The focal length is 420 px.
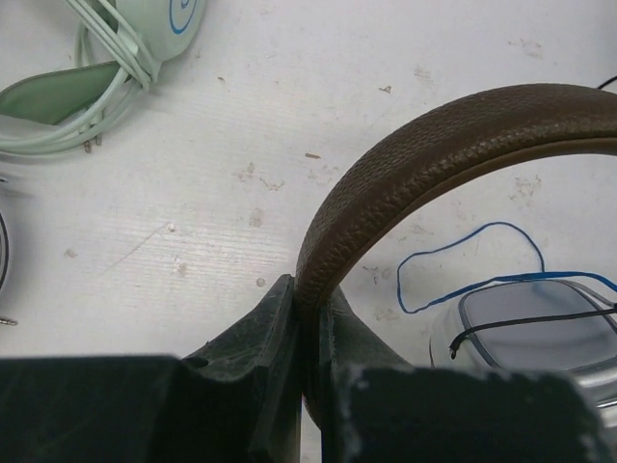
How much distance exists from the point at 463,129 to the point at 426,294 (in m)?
0.26

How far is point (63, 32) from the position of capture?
1.095 feet

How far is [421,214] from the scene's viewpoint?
34.7cm

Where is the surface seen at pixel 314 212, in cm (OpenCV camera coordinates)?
(0.6, -1.5, 33.4)

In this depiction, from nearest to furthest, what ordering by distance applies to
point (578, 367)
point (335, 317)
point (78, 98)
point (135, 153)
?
point (335, 317) < point (578, 367) < point (78, 98) < point (135, 153)

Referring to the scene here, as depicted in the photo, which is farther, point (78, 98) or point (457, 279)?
point (457, 279)

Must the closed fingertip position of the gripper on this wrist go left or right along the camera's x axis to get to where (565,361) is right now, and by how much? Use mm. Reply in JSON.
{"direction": "right", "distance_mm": 79}

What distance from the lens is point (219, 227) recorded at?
12.69 inches

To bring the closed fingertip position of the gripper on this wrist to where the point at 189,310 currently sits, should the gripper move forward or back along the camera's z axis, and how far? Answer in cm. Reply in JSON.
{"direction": "forward", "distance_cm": 15.9}

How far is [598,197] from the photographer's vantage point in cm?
37.3

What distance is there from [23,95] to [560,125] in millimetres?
317

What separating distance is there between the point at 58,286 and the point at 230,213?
0.13 meters

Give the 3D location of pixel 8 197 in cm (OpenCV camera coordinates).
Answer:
(-21.6, -2.5, 30.6)

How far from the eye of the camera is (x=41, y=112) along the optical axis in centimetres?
29.9

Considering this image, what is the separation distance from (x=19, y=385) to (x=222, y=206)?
0.30 meters

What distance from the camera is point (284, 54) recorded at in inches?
14.04

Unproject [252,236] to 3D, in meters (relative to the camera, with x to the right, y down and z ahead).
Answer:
(-0.043, 0.004, 0.324)

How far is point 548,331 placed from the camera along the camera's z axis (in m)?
0.14

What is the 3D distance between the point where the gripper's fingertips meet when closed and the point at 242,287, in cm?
17.6

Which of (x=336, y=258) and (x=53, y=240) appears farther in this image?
(x=53, y=240)

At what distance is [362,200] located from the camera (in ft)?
0.34

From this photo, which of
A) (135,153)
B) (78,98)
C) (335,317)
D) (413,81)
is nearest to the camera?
(335,317)

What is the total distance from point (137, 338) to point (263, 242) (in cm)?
11.3

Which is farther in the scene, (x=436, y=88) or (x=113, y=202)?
(x=436, y=88)

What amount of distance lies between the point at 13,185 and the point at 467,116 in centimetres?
32.6

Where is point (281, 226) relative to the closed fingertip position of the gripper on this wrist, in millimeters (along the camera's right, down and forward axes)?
(-21, -23, 180)

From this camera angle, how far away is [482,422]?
3.0cm
